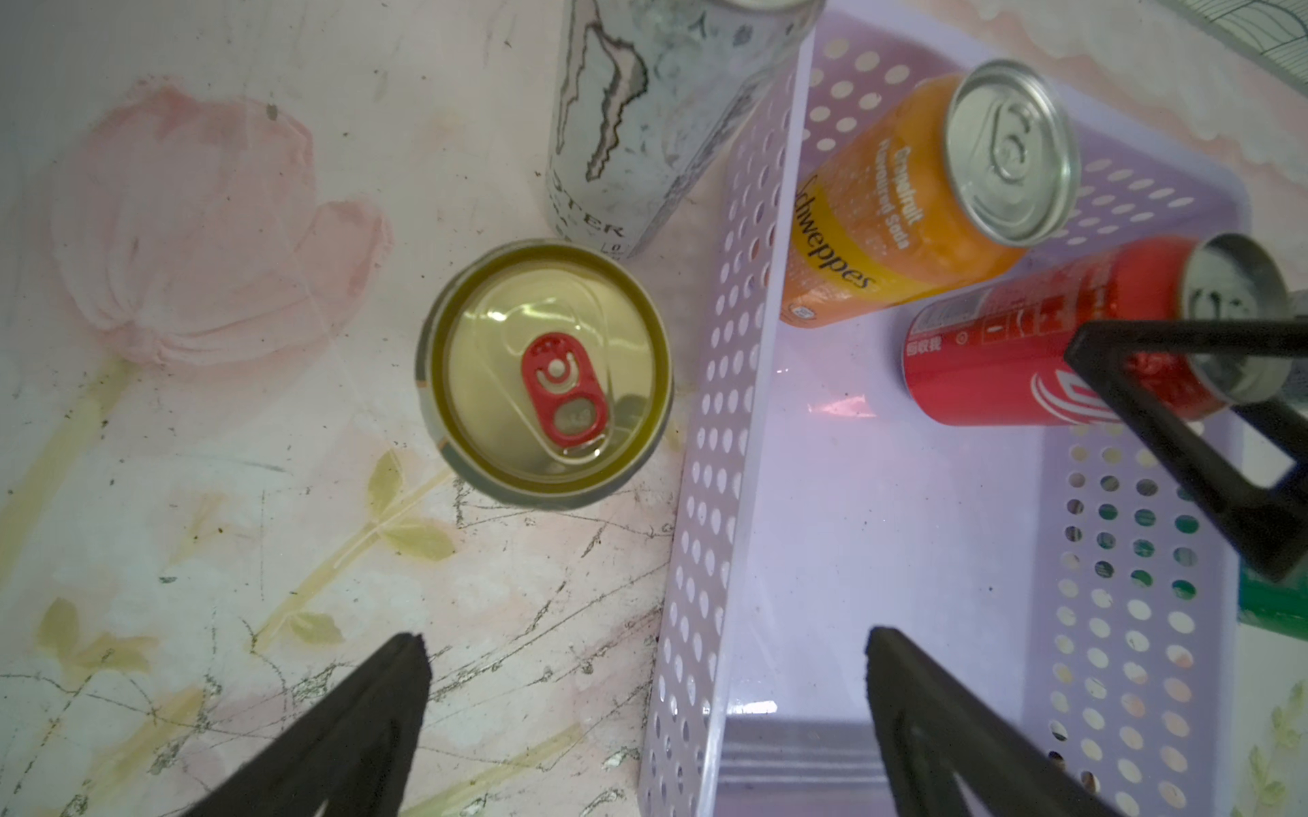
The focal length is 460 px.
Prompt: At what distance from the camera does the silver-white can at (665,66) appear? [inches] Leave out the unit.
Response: 3.9

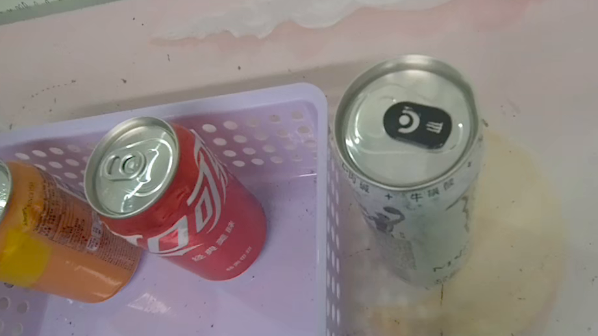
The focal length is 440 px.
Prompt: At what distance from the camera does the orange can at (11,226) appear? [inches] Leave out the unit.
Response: 9.4

